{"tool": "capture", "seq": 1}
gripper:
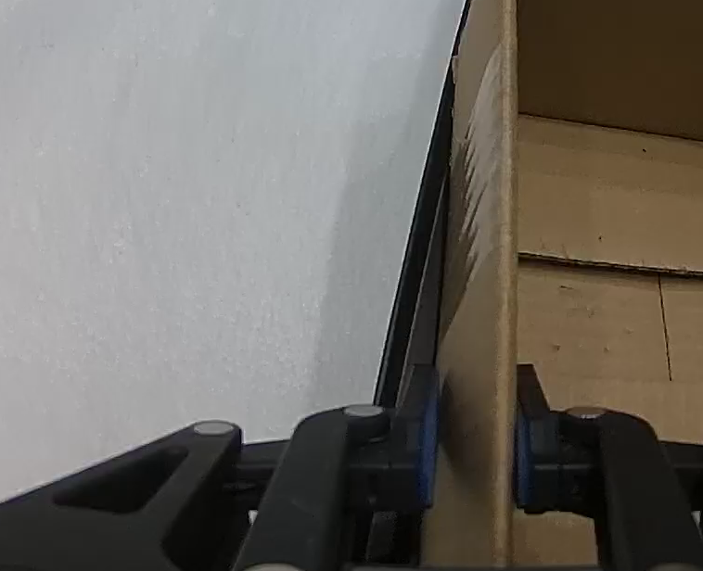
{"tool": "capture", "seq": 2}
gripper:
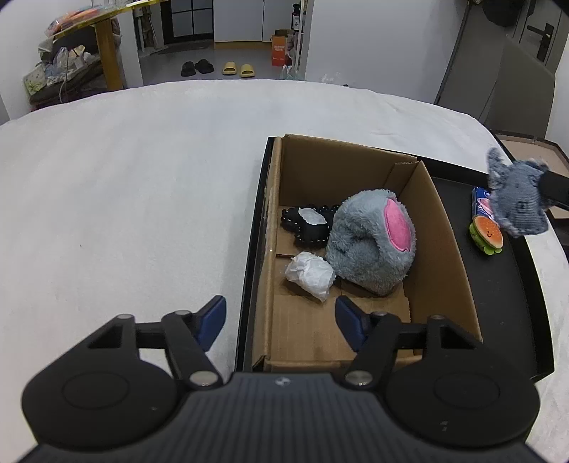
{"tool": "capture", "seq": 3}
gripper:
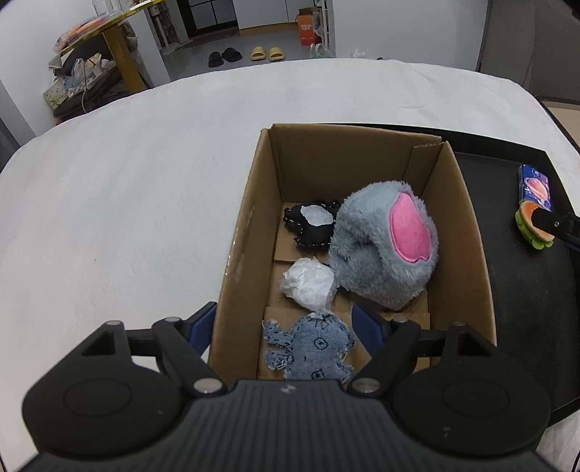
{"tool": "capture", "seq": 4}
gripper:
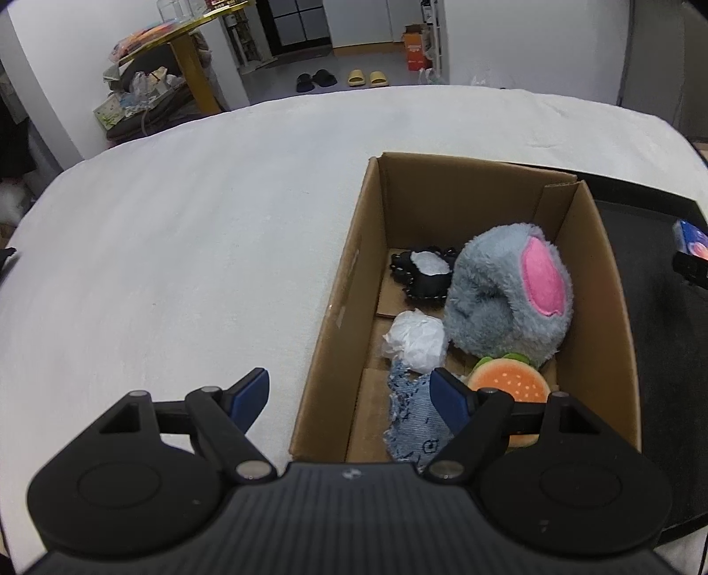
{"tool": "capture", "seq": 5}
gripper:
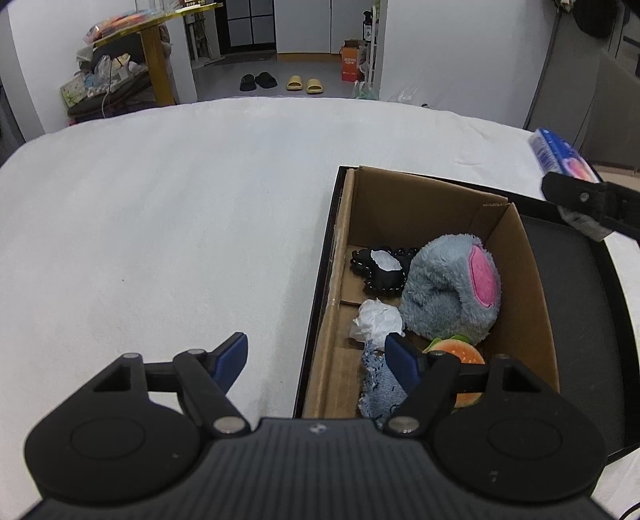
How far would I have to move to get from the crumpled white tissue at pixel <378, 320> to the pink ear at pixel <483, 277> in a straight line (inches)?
Approximately 3 inches
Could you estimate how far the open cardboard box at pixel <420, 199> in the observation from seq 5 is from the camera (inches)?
Approximately 9 inches
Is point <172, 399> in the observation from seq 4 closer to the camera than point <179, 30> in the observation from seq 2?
Yes
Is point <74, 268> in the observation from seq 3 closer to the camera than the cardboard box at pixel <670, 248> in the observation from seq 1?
No
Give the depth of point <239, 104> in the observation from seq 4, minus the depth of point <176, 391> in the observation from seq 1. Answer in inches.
48 inches
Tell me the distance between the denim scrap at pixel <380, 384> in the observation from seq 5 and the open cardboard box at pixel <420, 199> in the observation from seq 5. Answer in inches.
Approximately 6 inches
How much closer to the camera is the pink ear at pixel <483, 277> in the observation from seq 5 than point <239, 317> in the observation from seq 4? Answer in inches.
3 inches
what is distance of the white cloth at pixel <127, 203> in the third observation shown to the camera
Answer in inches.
Approximately 12 inches
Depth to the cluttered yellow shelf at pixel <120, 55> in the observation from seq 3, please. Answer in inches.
Approximately 27 inches
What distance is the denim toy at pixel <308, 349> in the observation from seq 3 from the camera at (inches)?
Approximately 6 inches
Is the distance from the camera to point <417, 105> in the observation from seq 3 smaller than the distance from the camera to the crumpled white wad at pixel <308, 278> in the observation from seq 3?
No
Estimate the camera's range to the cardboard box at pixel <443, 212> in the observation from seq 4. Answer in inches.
Approximately 9 inches
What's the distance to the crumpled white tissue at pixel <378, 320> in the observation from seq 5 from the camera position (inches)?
Approximately 8 inches
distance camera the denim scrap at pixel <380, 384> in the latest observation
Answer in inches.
Approximately 7 inches
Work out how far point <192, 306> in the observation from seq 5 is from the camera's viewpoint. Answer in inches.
Approximately 10 inches
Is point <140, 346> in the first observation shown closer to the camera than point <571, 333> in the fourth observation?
No
